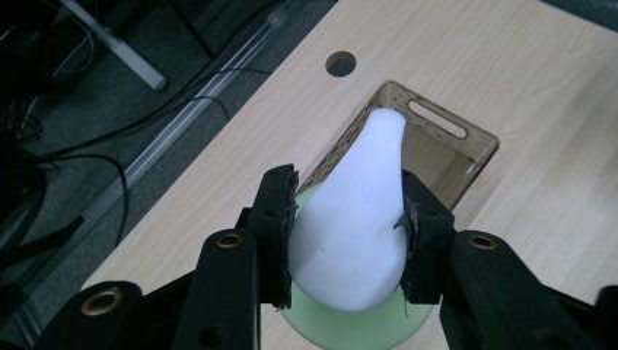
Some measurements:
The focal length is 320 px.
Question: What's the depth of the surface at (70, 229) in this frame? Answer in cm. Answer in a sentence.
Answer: From the lens, the surface at (70, 229) is about 124.4 centimetres away.

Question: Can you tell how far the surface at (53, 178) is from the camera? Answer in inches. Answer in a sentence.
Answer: The camera sees the surface at (53, 178) at a depth of 53.6 inches.

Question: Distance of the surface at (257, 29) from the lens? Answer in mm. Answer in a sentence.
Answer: The camera is separated from the surface at (257, 29) by 1390 millimetres.

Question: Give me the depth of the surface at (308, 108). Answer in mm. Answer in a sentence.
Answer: The surface at (308, 108) is at a depth of 502 millimetres.

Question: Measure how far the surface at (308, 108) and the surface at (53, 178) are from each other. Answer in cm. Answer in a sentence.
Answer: A straight line from the surface at (308, 108) to the surface at (53, 178) would be 140.7 centimetres long.

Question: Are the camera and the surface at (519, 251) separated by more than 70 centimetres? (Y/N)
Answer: N

